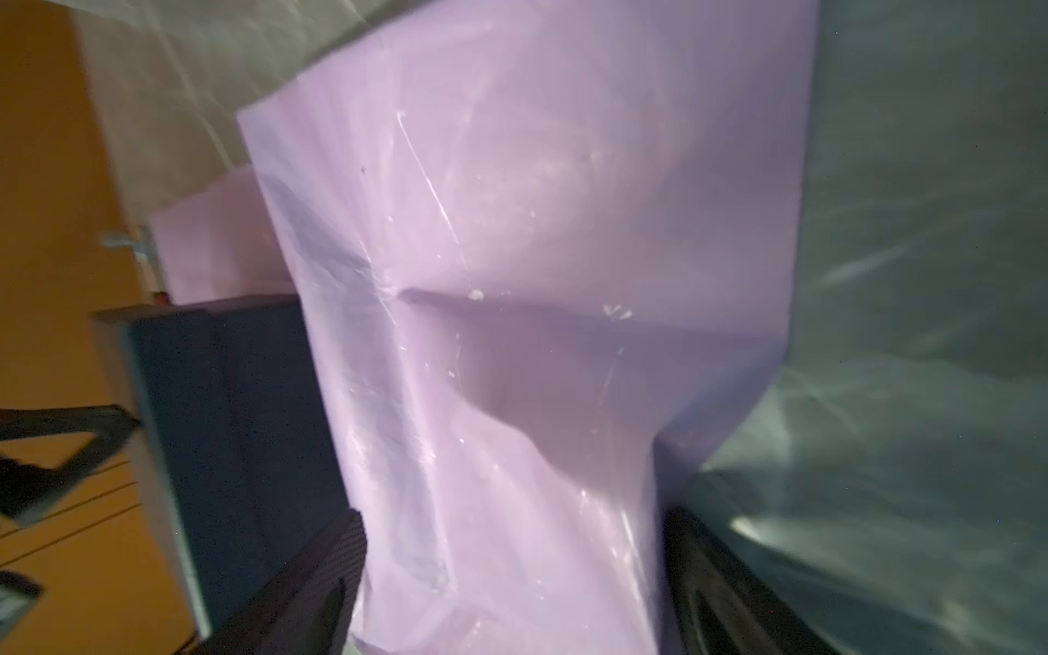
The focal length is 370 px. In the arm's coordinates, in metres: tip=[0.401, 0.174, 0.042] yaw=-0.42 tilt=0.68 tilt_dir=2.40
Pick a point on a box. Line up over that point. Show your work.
Box: pixel (238, 397)
Where the gripper would land: (556, 473)
Gap right in the image ~ -0.135 m
Gap up in the image ~ 0.000 m
Image right, in the arm's axes = (cos(yaw), sin(yaw)) = (cos(-0.42), sin(-0.42)) = (0.913, -0.408)
Image up, in the arm's axes = (-sin(yaw), cos(yaw)) = (0.408, 0.913)
Move = gap right * image right + gap up * image up = -0.135 * (0.913, -0.408) + 0.000 * (0.408, 0.913) = (-0.123, 0.055) m
Goal = tip + move = (0.401, 0.174) + (-0.123, 0.055) = (0.278, 0.229) m
Length of the move = sqrt((-0.123)**2 + 0.055**2) = 0.135 m
Lined up before moving (within 0.02 m)? 0.135 >= 0.02, so no
